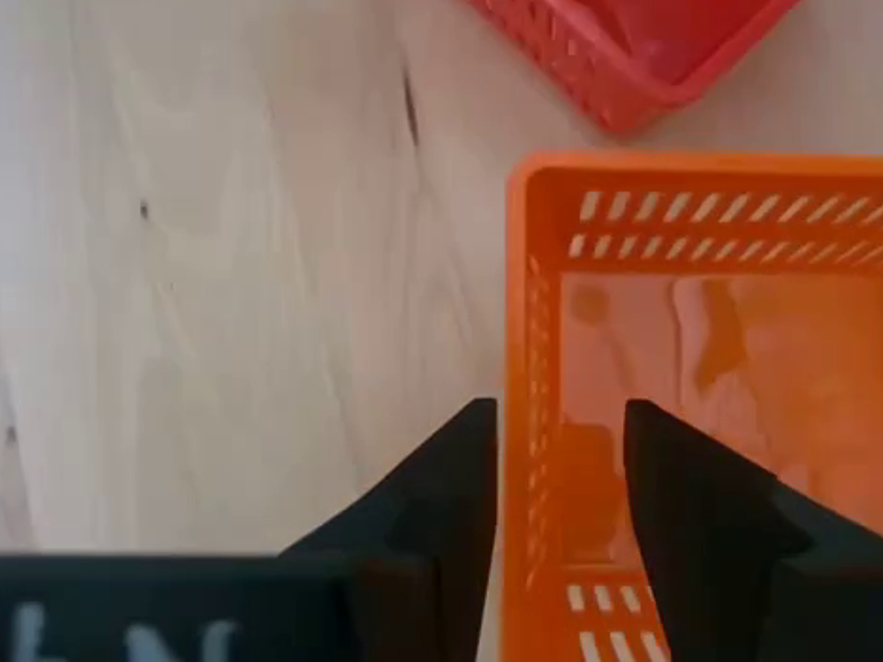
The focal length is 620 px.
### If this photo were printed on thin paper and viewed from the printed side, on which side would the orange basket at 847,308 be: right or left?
right

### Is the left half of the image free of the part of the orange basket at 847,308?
yes

